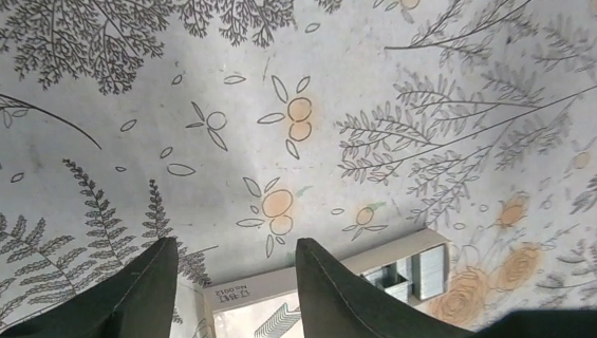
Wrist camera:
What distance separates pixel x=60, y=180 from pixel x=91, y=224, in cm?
1.8 centimeters
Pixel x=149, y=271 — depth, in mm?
104 millimeters
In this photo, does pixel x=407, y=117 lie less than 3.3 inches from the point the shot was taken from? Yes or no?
no
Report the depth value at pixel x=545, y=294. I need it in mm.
281 millimeters
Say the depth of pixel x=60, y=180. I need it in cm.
13.6 centimeters
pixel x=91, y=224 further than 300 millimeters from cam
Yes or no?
no
